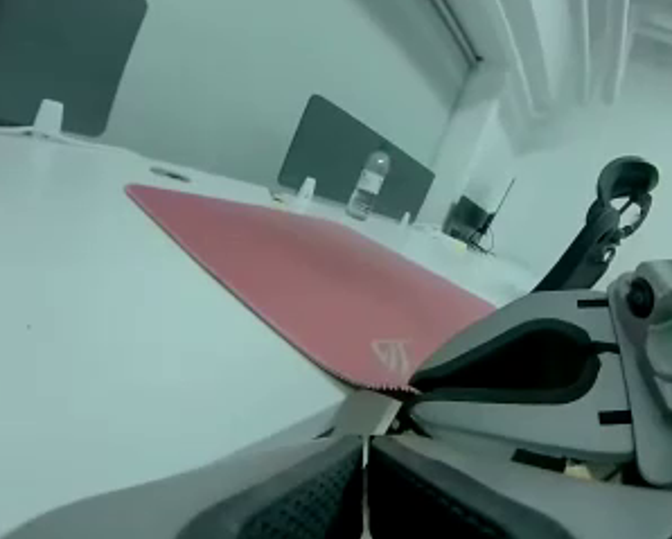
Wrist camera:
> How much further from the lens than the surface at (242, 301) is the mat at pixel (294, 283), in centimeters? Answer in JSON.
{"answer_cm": 6.4}
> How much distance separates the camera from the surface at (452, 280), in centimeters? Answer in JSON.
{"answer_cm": 62.4}
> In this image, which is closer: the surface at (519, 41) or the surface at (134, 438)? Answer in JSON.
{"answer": "surface at (134, 438)"}
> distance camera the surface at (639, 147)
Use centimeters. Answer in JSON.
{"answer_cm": 187.9}
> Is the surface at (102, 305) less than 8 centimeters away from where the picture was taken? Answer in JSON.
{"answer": false}
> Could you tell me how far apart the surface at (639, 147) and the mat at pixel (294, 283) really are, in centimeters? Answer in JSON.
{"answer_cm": 289.9}
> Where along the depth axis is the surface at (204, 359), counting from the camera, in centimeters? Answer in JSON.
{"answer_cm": 16.6}
